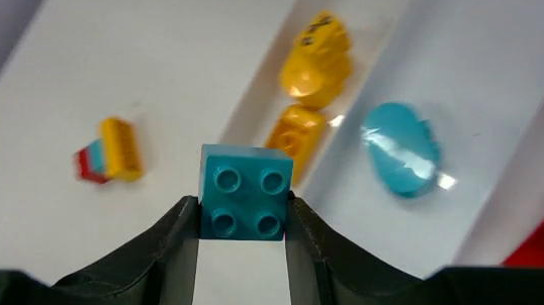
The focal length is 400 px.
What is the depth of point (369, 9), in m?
0.332
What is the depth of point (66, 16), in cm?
54.9
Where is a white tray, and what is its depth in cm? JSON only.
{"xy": [474, 55], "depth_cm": 28.2}
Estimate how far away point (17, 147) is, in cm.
52.5
